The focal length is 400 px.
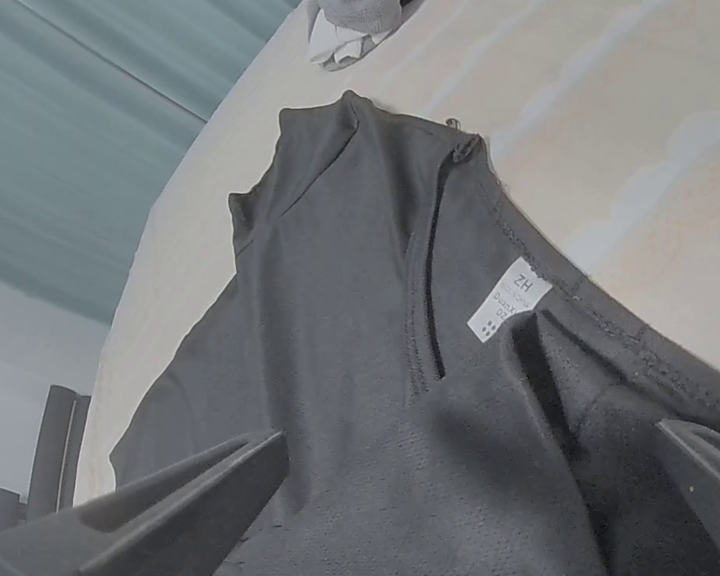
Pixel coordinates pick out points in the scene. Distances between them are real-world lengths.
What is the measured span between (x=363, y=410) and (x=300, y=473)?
0.050 m

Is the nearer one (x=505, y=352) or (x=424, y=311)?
(x=505, y=352)

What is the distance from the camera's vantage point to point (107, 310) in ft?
7.863

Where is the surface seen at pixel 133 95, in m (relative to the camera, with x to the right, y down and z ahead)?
(-0.974, -0.748, 1.498)

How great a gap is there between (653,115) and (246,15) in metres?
1.621

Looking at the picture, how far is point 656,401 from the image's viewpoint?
87 millimetres

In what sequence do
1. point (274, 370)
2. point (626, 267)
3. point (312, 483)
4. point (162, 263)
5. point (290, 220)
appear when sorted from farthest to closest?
point (162, 263), point (290, 220), point (274, 370), point (312, 483), point (626, 267)

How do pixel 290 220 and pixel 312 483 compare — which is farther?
pixel 290 220

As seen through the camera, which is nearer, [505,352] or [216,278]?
[505,352]

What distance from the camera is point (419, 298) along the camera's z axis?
0.578 feet

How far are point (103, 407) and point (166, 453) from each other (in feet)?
2.024

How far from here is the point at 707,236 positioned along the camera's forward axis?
87 mm

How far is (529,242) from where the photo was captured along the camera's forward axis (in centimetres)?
14.0

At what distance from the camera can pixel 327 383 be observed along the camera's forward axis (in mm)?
208

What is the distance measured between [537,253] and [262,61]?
1.084 metres

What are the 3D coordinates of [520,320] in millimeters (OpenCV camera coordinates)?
(51, 12, 124)

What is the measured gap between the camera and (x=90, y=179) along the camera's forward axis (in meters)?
1.751

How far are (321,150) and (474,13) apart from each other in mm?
156

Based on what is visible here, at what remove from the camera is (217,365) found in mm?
333

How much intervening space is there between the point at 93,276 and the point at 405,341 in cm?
254.0

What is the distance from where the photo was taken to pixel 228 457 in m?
0.086

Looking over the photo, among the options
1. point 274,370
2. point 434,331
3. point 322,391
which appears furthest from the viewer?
point 274,370

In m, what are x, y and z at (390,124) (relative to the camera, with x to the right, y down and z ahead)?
(0.016, -0.101, 0.238)
